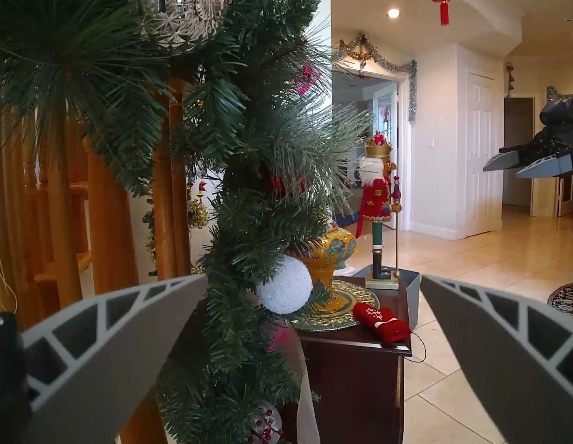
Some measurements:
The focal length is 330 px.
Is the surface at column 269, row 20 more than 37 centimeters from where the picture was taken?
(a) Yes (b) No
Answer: b
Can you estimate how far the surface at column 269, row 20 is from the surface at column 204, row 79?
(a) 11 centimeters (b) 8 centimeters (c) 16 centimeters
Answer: b
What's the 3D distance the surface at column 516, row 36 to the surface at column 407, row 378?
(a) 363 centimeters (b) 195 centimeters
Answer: a
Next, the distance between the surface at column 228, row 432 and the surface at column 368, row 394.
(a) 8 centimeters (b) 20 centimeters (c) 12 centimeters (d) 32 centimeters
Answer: d
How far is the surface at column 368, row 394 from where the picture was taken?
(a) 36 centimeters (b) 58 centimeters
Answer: b
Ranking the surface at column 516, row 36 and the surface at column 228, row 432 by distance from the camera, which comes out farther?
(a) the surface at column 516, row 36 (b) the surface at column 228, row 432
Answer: a
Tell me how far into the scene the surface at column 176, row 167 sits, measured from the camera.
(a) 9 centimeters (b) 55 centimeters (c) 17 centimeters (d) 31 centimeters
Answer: d
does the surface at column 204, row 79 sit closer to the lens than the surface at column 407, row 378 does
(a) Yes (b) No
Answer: a
